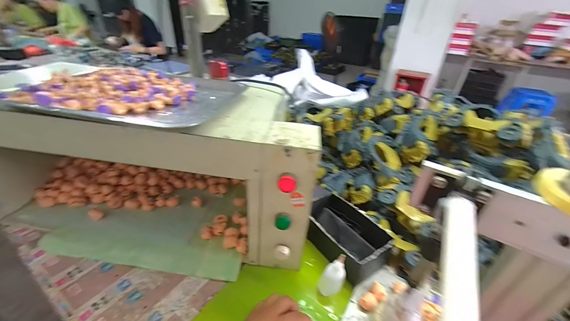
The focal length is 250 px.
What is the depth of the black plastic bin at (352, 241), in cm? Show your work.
Edges: (314, 201), (379, 269)
True span ~ 20.5 cm
Span in the image = sqrt((379 - 314)**2 + (269 - 201)**2) = 94 px
Depth = focal length * true span / span in the image = 250 * 20.5 / 94 = 54.5 cm
